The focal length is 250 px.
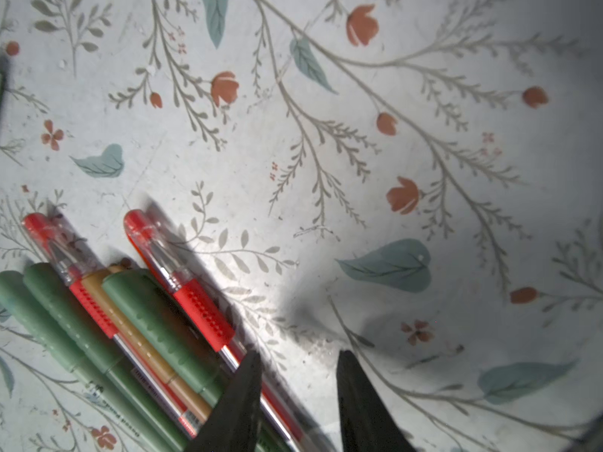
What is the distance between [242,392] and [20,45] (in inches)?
6.51

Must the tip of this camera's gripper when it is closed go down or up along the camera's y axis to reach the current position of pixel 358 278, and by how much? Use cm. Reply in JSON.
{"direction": "up", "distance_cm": 3.0}

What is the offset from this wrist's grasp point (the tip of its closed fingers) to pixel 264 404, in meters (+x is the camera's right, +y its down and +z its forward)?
(-0.017, 0.022, 0.014)

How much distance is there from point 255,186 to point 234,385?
0.064m

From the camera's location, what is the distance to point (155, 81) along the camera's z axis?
102mm

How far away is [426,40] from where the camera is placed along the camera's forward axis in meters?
0.081

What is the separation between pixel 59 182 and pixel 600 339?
22.6 centimetres

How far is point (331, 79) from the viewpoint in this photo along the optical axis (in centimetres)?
8.9

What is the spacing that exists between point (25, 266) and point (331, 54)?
0.590 feet

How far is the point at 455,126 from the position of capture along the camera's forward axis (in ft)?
0.275

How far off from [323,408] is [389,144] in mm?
107

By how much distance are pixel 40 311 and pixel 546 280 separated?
0.215m

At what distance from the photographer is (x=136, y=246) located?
11.0 cm

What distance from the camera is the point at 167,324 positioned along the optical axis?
0.352ft

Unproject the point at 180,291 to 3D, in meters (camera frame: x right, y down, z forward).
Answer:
(-0.050, 0.025, 0.106)

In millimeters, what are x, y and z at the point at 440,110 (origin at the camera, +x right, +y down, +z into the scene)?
(46, -36, 84)

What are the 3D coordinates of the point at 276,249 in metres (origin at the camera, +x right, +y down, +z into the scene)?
(-0.010, 0.009, 0.104)

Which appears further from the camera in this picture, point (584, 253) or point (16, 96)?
point (16, 96)

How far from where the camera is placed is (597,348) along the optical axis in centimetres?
8.7

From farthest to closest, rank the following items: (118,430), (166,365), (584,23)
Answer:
(118,430), (166,365), (584,23)

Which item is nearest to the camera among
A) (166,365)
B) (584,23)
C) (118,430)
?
(584,23)

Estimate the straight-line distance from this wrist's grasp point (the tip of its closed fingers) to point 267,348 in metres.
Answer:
0.024

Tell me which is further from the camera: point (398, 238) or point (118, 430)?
point (118, 430)

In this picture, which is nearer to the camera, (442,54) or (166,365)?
(442,54)

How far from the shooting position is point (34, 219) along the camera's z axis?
11.8 centimetres

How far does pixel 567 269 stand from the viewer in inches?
3.33

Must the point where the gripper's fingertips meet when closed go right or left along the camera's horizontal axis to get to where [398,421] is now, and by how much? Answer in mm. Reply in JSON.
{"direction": "right", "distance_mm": 39}
